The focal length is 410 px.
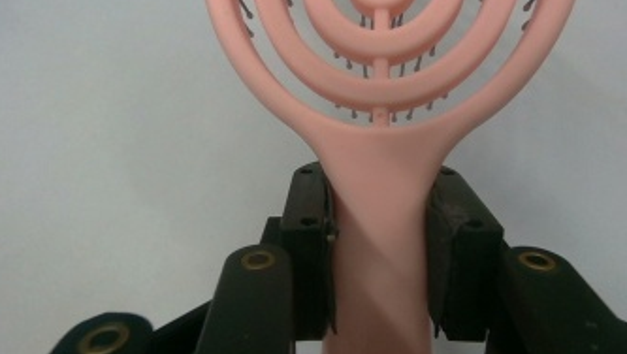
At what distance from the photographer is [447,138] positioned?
71mm

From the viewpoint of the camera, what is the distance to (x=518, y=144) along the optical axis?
0.182m

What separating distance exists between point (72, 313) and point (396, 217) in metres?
0.148

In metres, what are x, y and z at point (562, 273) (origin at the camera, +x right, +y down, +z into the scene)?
(0.041, 0.016, 0.065)

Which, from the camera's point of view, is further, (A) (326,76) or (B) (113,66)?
(B) (113,66)

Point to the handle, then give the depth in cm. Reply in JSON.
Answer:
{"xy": [383, 232], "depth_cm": 7.3}

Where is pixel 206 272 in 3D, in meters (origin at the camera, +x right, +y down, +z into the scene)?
(-0.043, 0.038, 0.166)

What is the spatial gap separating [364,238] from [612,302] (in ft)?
0.451

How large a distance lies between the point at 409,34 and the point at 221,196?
129 mm

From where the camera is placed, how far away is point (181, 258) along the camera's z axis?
169 millimetres

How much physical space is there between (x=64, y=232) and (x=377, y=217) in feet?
0.513

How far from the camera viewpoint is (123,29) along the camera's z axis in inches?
8.74

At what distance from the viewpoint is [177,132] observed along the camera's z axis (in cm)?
19.4

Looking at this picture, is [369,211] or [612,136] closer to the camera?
[369,211]

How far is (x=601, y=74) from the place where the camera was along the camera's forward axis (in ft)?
0.640

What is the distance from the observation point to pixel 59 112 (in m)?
0.202

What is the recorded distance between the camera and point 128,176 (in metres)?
0.186

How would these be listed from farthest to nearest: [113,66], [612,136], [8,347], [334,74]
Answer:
[113,66]
[612,136]
[8,347]
[334,74]
